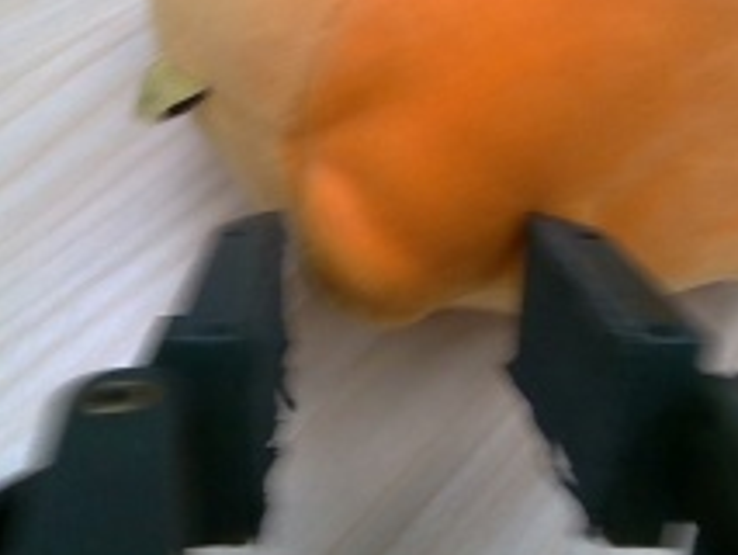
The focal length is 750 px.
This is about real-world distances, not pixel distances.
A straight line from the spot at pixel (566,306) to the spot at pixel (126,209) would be 12.0 centimeters long.
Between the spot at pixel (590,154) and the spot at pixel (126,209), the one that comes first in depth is the spot at pixel (590,154).
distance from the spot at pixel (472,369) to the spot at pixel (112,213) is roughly 9.0 centimeters
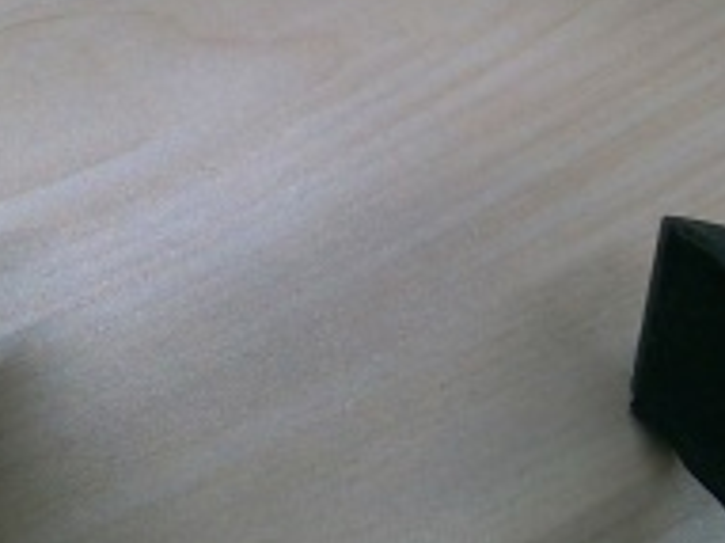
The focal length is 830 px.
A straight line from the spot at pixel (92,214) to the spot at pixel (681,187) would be 8.3 centimeters long.
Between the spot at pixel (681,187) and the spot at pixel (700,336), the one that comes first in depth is the spot at pixel (700,336).
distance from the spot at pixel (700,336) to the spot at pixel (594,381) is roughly 2.3 centimeters
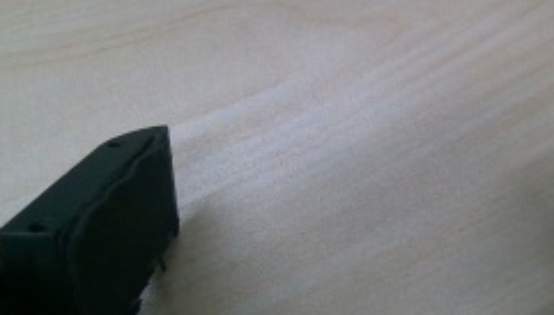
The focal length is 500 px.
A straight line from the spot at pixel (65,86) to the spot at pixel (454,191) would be 9.6 centimeters long.
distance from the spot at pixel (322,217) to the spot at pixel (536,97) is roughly 5.7 centimeters
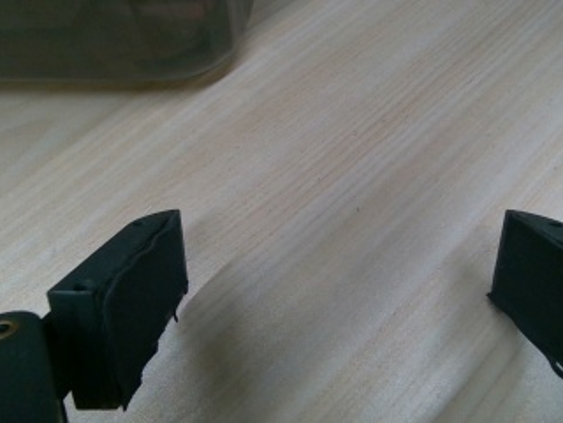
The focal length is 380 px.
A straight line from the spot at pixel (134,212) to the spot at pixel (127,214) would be 0.2 centimeters long.
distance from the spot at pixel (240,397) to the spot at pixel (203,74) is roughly 11.4 centimeters
